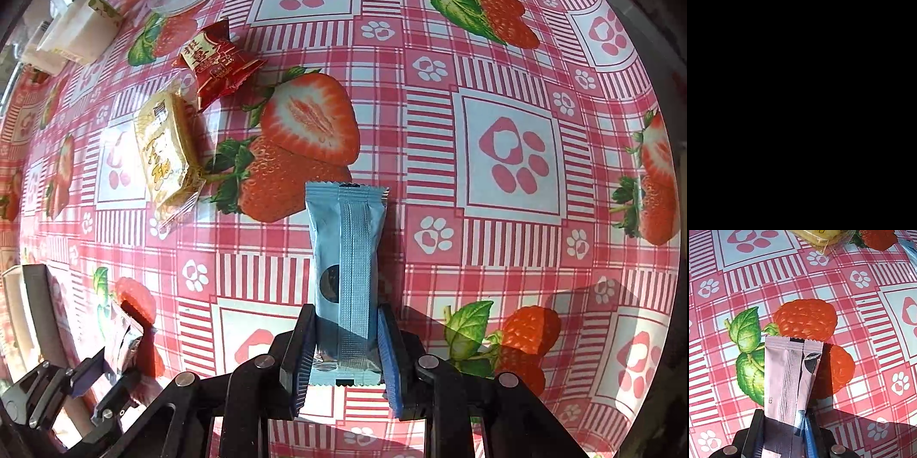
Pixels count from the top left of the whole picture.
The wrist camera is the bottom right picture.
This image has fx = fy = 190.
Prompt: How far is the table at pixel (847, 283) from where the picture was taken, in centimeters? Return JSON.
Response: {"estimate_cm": 16.3}

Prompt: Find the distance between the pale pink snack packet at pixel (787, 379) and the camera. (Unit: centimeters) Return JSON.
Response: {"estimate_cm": 11.6}

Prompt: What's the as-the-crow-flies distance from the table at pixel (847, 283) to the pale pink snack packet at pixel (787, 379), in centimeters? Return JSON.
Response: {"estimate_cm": 10.6}

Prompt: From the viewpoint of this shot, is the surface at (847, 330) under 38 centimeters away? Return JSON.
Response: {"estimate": true}

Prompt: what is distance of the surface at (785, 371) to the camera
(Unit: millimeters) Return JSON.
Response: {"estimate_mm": 117}

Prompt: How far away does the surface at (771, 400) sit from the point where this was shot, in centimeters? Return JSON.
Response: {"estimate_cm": 11.2}

